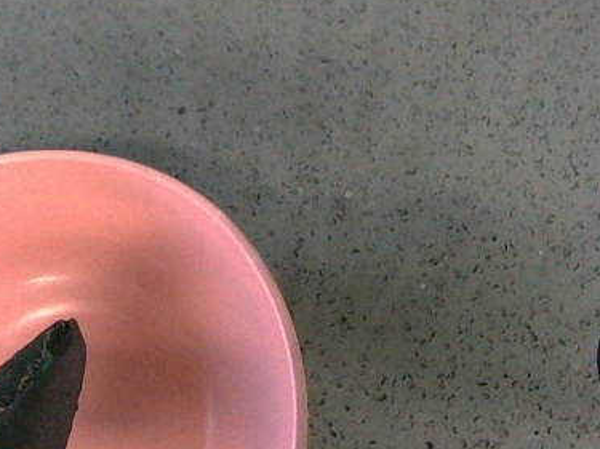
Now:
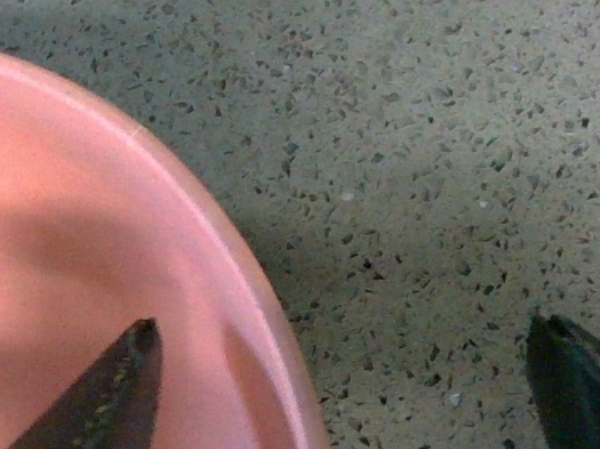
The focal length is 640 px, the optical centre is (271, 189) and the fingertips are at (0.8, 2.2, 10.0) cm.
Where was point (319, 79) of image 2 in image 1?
[321, 197]
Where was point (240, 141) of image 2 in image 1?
[267, 233]
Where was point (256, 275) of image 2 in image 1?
[277, 295]
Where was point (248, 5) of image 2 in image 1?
[279, 147]
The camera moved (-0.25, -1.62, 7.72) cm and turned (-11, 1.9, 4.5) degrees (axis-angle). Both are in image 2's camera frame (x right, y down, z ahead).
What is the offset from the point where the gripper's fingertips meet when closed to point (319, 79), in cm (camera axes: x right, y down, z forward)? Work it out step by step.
In image 1: (321, 197)
Lens distortion: small
Corrected for the turn = (321, 197) rotated by (11, -1.9, -4.5) degrees = (296, 70)
Shift in x = 296 - 319 = -23 px
Pixels from centre = 296 - 271 = 25 px
Depth = (focal length * move right - pixels from centre * move ahead) / shift = (640 * (-0.25) - 25 * 7.72) / (-23) = (-160 - 193) / (-23) = -353 / (-23) = 15.3 cm
Right of the camera = (x - centre x) * depth / focal length = (319 - 271) * 15.3 / 640 = 1.1 cm
Down from the camera = (y - centre y) * depth / focal length = (79 - 189) * 15.3 / 640 = -2.6 cm
From the fingertips = (right, down, depth) - fingertips = (1.1, -2.6, 15.3) - (0.8, 2.2, 10.0) = (0.3, -4.8, 5.3) cm
Would the fingertips close on that exact spot? no
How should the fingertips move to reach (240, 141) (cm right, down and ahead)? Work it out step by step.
In image 1: (267, 233)
Lens distortion: small
Corrected for the turn = (267, 233) rotated by (11, -1.9, -4.5) degrees = (244, 111)
Shift in y = 111 - 141 = -30 px
Pixels from centre = 111 - 189 = -78 px
Depth = (focal length * move down - pixels from centre * move ahead) / shift = (640 * (-1.62) - (-78) * 7.72) / (-30) = (-1036.8 - (-602.16)) / (-30) = -434.64 / (-30) = 14.5 cm
Right of the camera = (x - centre x) * depth / focal length = (240 - 271) * 14.5 / 640 = -0.7 cm
Down from the camera = (y - centre y) * depth / focal length = (141 - 189) * 14.5 / 640 = -1.1 cm
From the fingertips = (right, down, depth) - fingertips = (-0.7, -1.1, 14.5) - (0.8, 2.2, 10.0) = (-1.5, -3.3, 4.5) cm
Would the fingertips close on that exact spot? no
